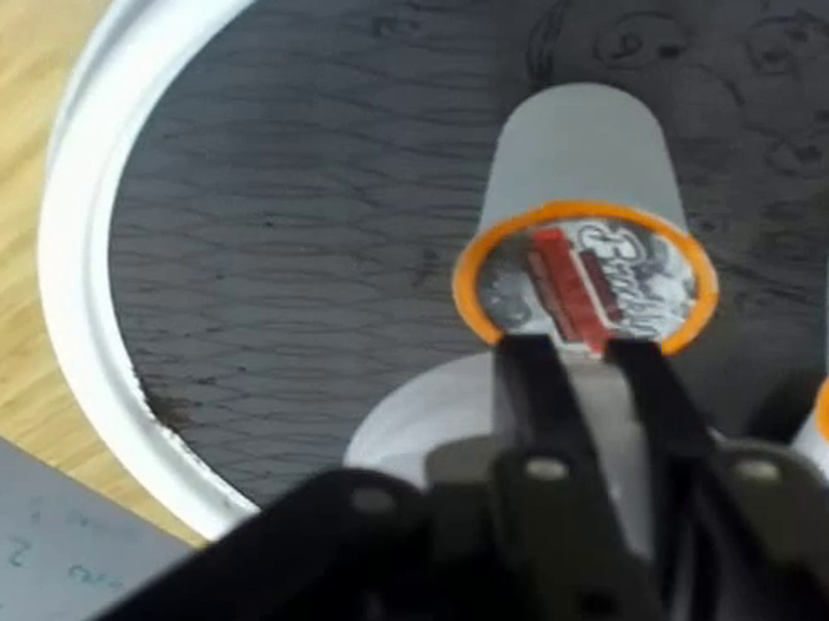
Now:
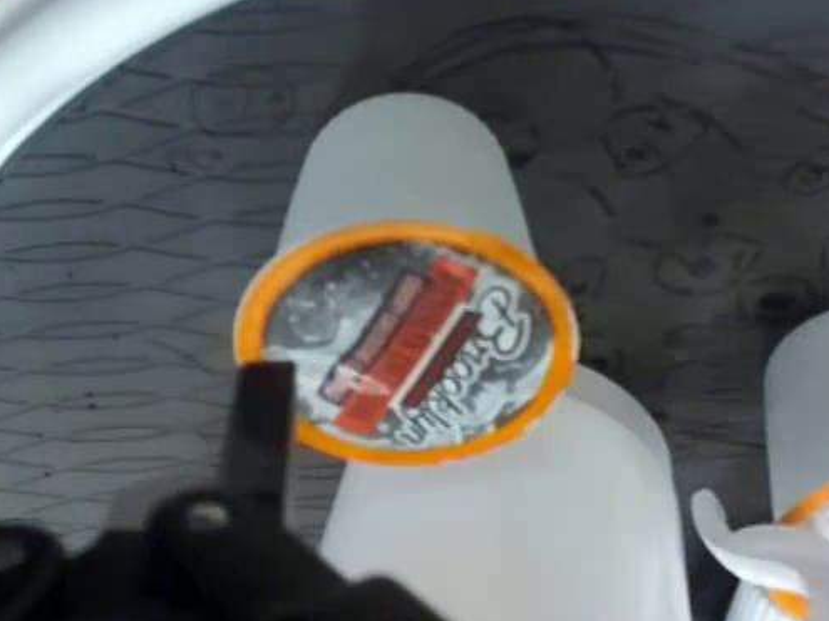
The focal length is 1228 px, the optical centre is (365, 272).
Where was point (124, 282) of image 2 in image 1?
[316, 124]
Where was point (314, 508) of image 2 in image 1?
[439, 326]
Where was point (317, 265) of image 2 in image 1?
moved
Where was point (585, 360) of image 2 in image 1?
[692, 224]
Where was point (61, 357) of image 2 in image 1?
[249, 182]
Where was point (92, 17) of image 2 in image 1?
out of view
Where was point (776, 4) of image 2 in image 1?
out of view
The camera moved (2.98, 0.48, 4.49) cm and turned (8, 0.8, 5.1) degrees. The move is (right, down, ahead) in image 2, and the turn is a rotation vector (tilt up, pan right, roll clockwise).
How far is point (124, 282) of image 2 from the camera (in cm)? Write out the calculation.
Match in image 1: (316, 124)
Lens distortion: small
Without the rotation = (316, 124) rotated by (-8, -0.8, -5.1) degrees = (294, 302)
Parallax in x = 294 - 124 = 170 px
Pixels from centre = 294 - 365 = -71 px
Depth = (focal length · move right - pixels from centre · move ahead) / parallax = (1228 · 2.98 - (-71) · 4.49) / 170 = (3659.44 - (-318.79)) / 170 = 3978.23 / 170 = 23.4 cm
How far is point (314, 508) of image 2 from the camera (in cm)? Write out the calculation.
Match in image 1: (439, 326)
Lens distortion: small
Without the rotation = (439, 326) rotated by (-8, -0.8, -5.1) degrees = (435, 493)
Parallax in x = 435 - 314 = 121 px
Pixels from centre = 435 - 365 = 70 px
Depth = (focal length · move right - pixels from centre · move ahead) / parallax = (1228 · 2.98 - 70 · 4.49) / 121 = (3659.44 - 314.3) / 121 = 3345.14 / 121 = 27.6 cm
